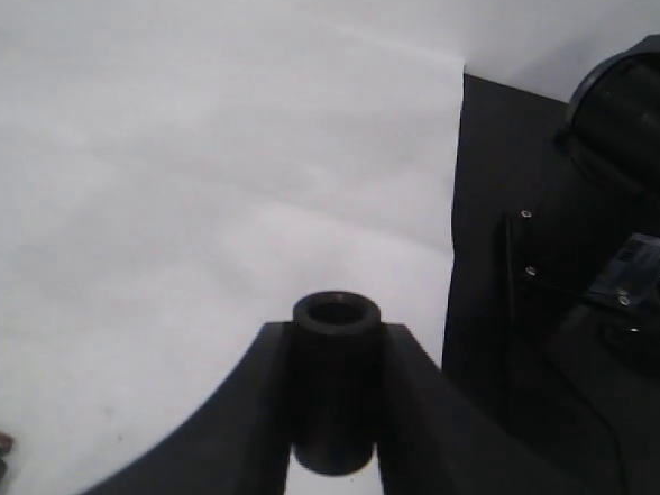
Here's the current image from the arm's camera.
Where along the depth axis is the white-covered worktop located at (x=193, y=199), counting from the camera?
Answer: 45.7 centimetres or so.
Where along the depth axis is the black sleeve located at (x=335, y=363), counting from the camera?
Answer: 10.4 centimetres or so.
Where along the depth axis is the spot at pixel (x=227, y=101), counting from the camera?
Answer: 55.8 centimetres or so.
Where along the depth axis is the spot at pixel (x=345, y=228), counting from the camera?
Answer: 47.6 centimetres or so.
Where along the depth axis is the spot at pixel (x=296, y=438), counting from the camera?
Answer: 11.4 centimetres or so.
Where along the depth axis is the spot at pixel (x=284, y=265), counting from the camera?
Answer: 43.3 centimetres or so.
Next, the distance between the black sleeve located at (x=335, y=363) and the spot at pixel (x=345, y=228).
Answer: Just about 37.4 centimetres.
Depth ordering question: the spot at pixel (x=433, y=196) in front of the spot at pixel (x=204, y=373) relative to the camera? Write 1 for yes and 0 for no.
Answer: 0
